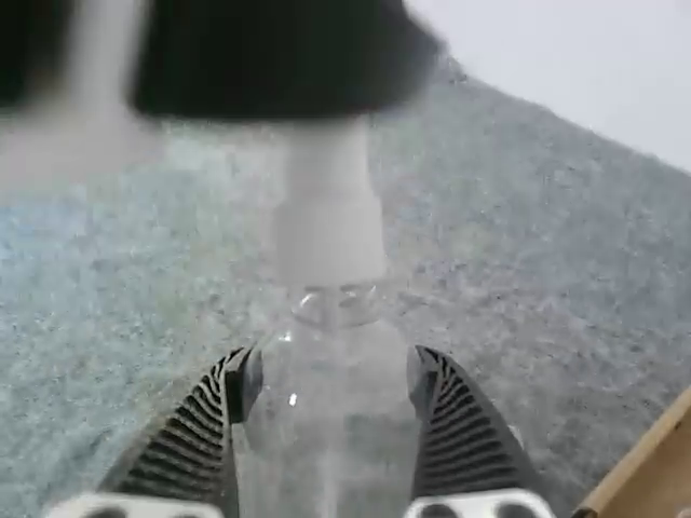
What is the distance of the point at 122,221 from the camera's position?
30.6cm

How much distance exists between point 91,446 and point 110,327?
0.204 ft

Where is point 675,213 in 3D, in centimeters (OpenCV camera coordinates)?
(21.4, -3.1, 32.8)

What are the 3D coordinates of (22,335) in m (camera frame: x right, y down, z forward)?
(-0.172, 0.039, 0.252)

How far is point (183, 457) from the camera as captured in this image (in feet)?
0.285

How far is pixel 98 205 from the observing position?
0.316 m

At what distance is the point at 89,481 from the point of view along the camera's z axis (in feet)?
0.672

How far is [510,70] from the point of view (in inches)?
16.94

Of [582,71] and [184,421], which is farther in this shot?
[582,71]

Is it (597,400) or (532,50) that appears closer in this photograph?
(597,400)

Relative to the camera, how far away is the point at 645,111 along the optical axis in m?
0.369

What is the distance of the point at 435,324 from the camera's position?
0.265 meters

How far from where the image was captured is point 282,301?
0.877 ft

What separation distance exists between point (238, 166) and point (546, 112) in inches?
10.03

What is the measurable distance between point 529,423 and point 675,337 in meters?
0.100

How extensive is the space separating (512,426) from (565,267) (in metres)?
0.110
